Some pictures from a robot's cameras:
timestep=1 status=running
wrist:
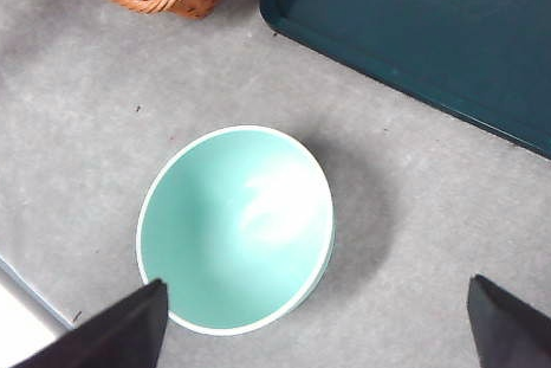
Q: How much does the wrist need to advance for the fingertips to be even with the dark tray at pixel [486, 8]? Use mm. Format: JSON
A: {"result_mm": 265}
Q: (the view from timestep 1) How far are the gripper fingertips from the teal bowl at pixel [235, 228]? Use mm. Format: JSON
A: {"result_mm": 246}
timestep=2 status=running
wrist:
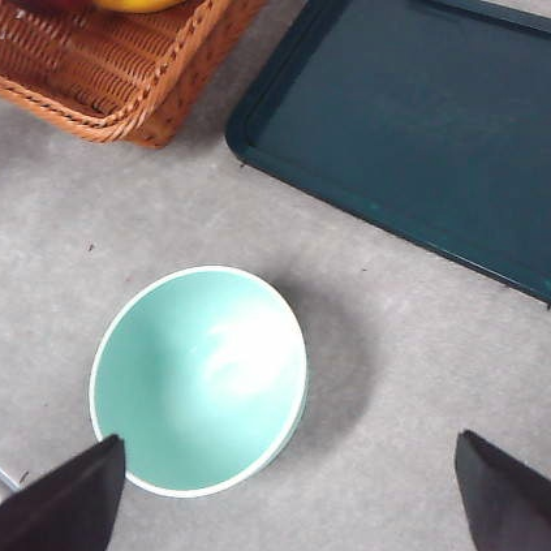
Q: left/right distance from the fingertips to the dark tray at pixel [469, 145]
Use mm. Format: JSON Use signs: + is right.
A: {"right_mm": 107}
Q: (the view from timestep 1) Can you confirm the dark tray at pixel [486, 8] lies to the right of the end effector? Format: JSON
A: {"result": true}
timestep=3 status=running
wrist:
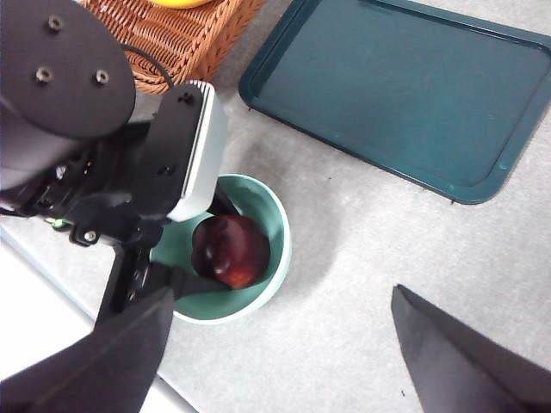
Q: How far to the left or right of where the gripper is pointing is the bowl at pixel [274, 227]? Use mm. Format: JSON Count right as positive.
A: {"right_mm": -7}
